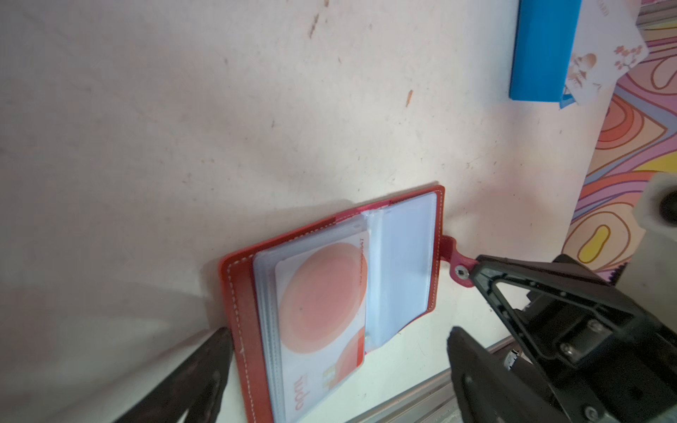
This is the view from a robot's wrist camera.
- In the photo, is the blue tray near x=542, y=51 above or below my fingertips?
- above
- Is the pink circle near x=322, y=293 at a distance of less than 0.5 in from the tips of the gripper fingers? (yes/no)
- no
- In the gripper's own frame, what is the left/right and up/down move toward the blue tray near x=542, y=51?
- right: 6.5 in, up: 4.2 in
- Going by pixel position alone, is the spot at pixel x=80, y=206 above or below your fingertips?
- above
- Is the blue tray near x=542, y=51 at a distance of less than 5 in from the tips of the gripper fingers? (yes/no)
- no
